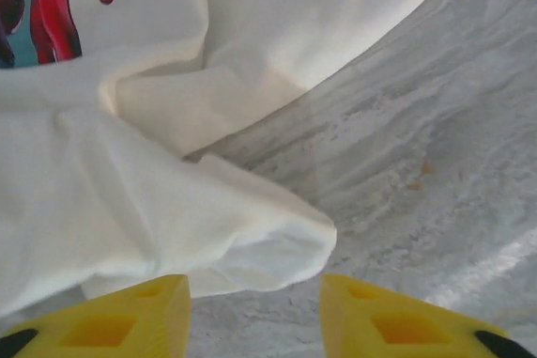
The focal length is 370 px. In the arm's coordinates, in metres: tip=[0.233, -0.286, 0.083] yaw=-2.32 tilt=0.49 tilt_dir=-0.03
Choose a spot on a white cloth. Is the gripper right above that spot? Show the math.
White cloth: at (66, 195)
Going straight down, the gripper lands at: (295, 241)
Offset right in the image ≈ -0.086 m
Offset up in the image ≈ 0.016 m
Image right, in the arm's axes = (cos(yaw), sin(yaw)) = (cos(-2.32), sin(-2.32)) = (-0.681, -0.732)
Image up, in the arm's axes = (-sin(yaw), cos(yaw)) = (0.732, -0.681)
Move = offset right * image right + offset up * image up = -0.086 * (-0.681, -0.732) + 0.016 * (0.732, -0.681) = (0.070, 0.052) m
New position = tip + move = (0.233, -0.286) + (0.070, 0.052) = (0.303, -0.234) m
Distance to move = sqrt(0.070^2 + 0.052^2) = 0.087 m
Lined up (within 0.02 m)? 0.087 >= 0.02, so no
